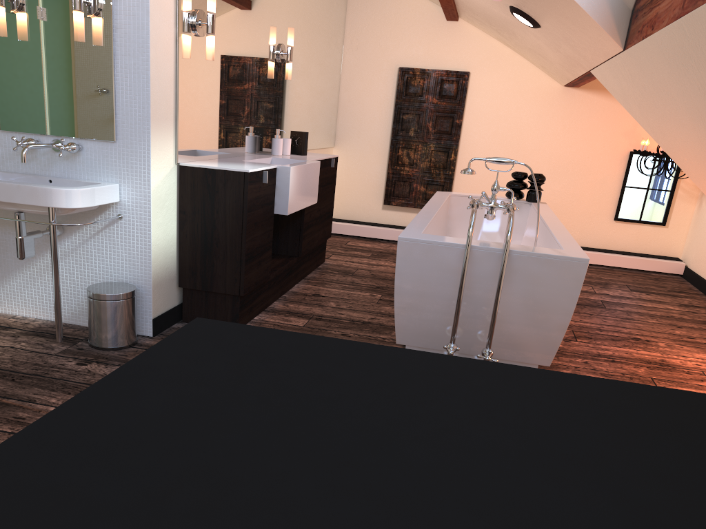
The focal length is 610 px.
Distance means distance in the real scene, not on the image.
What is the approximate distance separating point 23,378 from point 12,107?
4.19 ft

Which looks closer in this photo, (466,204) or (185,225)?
(185,225)

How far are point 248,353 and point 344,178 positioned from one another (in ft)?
17.5

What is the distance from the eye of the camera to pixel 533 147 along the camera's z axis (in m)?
5.68

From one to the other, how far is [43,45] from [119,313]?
1.25 m

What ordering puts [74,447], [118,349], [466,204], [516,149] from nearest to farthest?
1. [74,447]
2. [118,349]
3. [466,204]
4. [516,149]

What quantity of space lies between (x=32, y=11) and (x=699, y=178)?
3.19 metres

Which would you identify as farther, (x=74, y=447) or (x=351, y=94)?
(x=351, y=94)

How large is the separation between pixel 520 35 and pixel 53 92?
3.33 metres

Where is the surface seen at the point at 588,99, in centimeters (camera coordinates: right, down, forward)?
(211, -170, 548)

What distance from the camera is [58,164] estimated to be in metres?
2.88

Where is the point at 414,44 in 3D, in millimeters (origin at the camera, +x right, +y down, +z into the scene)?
(574, -2276, 5682)

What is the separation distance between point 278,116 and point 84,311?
6.55ft

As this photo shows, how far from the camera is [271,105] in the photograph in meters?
4.17

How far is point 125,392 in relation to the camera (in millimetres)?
779

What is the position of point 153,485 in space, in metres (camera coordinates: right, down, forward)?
(-0.20, 0.19, 0.60)

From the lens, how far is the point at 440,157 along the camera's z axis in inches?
229

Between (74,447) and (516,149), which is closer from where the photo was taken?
(74,447)

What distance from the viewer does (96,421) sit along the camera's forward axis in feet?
2.32

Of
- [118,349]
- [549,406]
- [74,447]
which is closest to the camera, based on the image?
[74,447]

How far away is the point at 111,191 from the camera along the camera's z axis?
2.78 m

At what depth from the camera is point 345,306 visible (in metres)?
3.81

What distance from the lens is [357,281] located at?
14.5 ft
